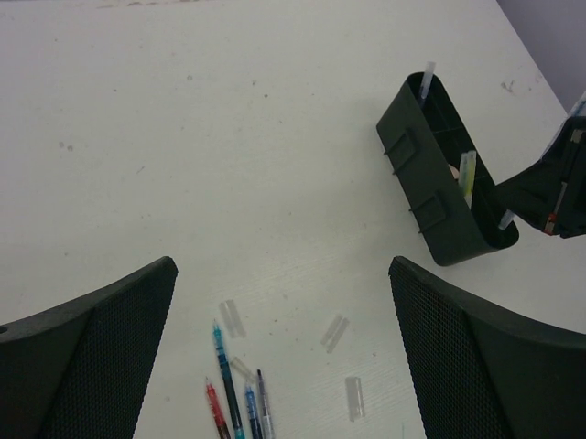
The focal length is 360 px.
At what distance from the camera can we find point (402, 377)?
0.415 m

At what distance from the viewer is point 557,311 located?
1.608ft

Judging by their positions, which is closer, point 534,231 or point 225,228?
point 225,228

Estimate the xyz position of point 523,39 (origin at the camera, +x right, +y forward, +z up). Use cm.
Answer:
(45.7, 71.8, 37.2)

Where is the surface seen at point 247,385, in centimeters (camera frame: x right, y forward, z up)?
(-5.4, 37.7, -17.3)

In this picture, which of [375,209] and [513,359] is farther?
[375,209]

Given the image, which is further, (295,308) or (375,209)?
(375,209)

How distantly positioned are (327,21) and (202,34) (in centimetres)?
20.8

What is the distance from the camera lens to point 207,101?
489 millimetres

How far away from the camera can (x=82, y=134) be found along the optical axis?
0.435 metres

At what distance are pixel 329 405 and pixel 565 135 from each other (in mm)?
343

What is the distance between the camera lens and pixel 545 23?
67.8cm

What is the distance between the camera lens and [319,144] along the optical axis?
50.2 cm

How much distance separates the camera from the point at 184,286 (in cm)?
40.0

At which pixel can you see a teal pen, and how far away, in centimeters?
(224, 370), 37.4 centimeters

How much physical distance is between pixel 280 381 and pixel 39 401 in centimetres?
34.6

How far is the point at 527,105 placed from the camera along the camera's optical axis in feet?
2.045

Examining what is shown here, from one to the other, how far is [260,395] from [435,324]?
0.323 meters
